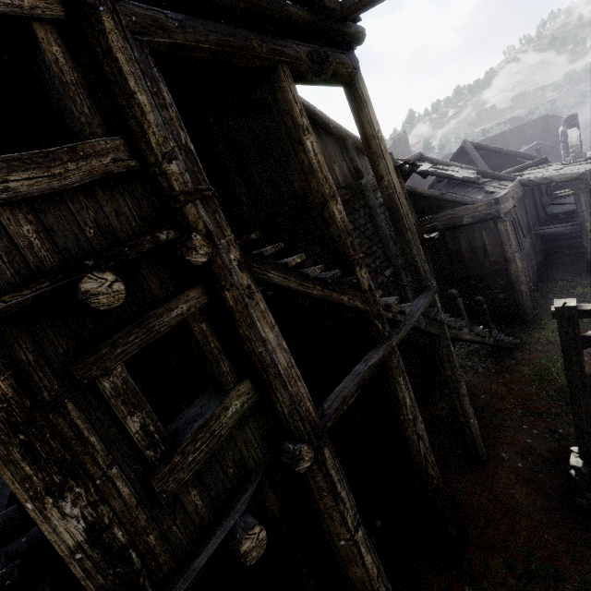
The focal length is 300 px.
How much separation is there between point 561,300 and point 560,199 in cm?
2239

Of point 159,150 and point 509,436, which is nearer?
point 159,150

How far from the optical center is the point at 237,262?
3385 millimetres

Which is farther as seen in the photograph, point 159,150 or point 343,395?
point 343,395

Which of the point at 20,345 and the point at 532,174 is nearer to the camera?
the point at 20,345

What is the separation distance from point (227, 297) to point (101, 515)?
2.15m

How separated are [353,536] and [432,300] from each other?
4887 millimetres

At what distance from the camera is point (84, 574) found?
7.57 ft

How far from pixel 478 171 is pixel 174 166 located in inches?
700

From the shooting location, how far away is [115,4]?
274cm

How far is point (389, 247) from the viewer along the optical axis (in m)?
9.86

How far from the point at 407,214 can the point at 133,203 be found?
213 inches

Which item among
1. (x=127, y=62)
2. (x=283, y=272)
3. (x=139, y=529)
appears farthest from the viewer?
(x=283, y=272)

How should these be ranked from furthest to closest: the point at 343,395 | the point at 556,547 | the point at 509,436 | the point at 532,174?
the point at 532,174 > the point at 509,436 > the point at 556,547 > the point at 343,395

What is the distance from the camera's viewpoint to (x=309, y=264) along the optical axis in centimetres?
743

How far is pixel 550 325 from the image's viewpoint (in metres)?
12.2

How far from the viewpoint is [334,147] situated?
28.7ft

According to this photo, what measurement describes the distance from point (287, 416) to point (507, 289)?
523 inches

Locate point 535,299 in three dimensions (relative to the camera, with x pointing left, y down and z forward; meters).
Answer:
(-11.38, 0.20, 14.04)

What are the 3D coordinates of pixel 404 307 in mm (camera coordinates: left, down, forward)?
(-2150, 247, 5855)

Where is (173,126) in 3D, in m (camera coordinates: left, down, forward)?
(1.25, -1.74, 3.03)

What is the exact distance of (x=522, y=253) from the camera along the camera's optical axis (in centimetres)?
1370

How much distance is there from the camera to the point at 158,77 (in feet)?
9.79
